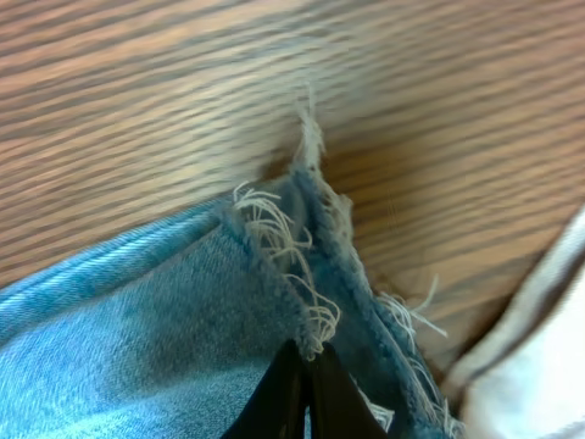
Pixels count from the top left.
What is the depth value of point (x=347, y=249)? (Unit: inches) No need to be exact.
~5 in.
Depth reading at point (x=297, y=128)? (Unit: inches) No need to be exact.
~5 in.
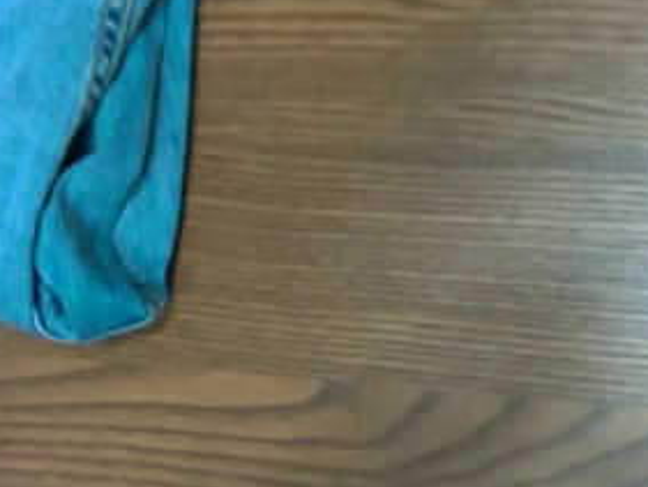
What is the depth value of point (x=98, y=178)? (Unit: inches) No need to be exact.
~11 in.
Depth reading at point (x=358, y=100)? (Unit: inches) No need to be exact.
~11 in.
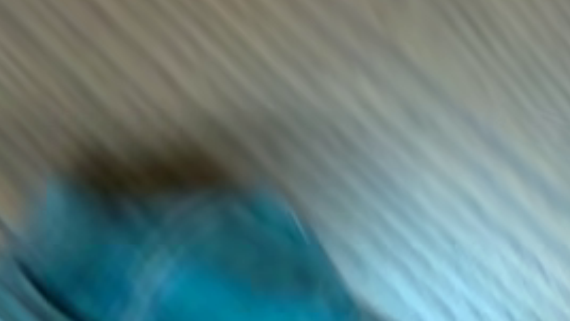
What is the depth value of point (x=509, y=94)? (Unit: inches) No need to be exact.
~8 in.
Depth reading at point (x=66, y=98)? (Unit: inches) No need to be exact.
~8 in.
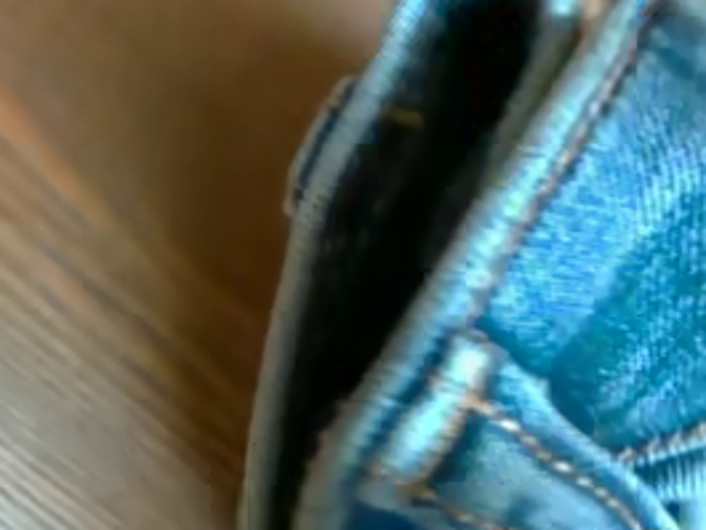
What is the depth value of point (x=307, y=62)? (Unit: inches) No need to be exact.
~9 in.
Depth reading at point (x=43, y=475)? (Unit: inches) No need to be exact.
~9 in.
